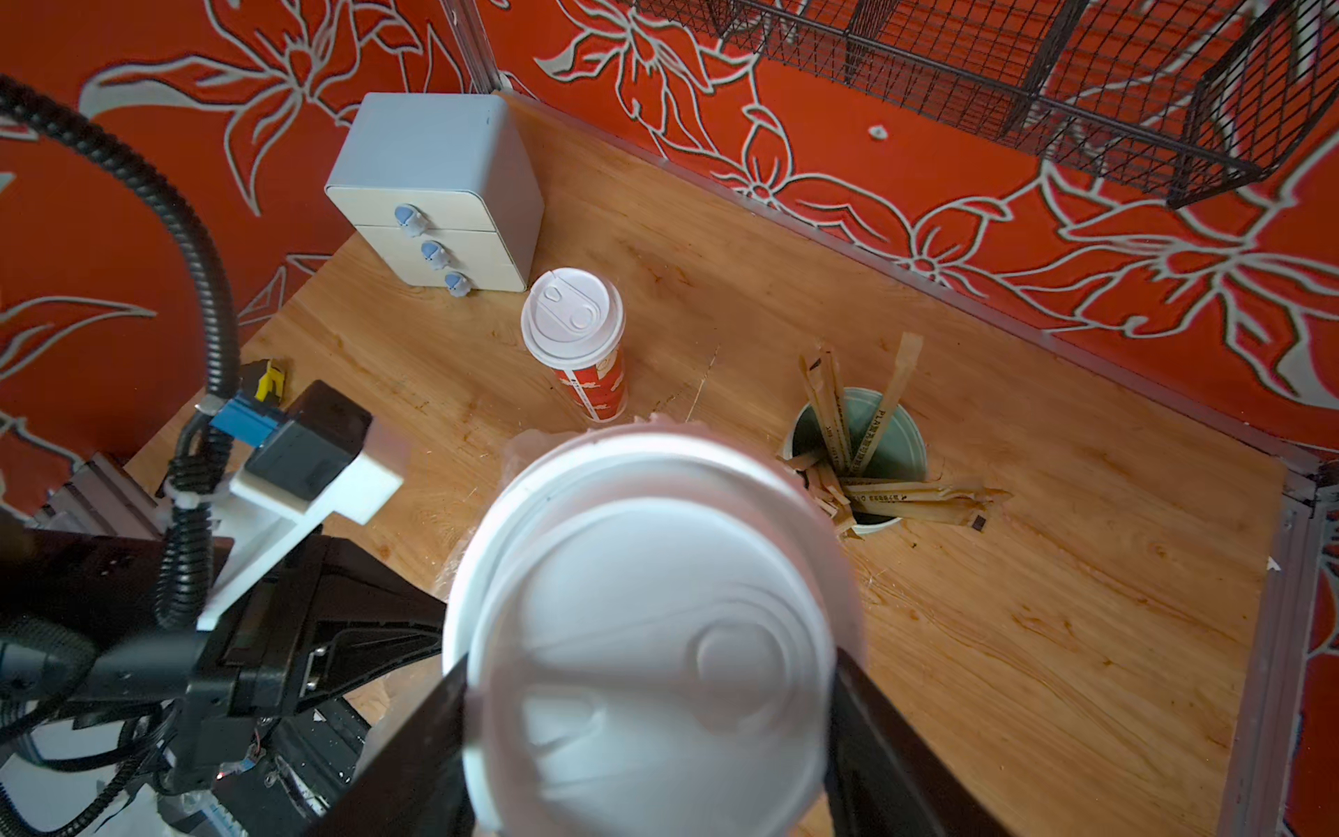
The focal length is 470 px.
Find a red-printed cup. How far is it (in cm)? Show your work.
Position in the image: (574, 303)
Edge pixels: (527, 346), (618, 344)
Size in the image = √((618 - 527)² + (346 - 344)²) = 91 px
Physical size ≈ 7.8 cm
Distance from the camera = focal length · physical size / size in the image = 470 · 7.8 / 91 = 40.3 cm
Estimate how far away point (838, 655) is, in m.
0.089
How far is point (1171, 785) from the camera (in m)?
0.400
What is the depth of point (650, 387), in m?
0.564
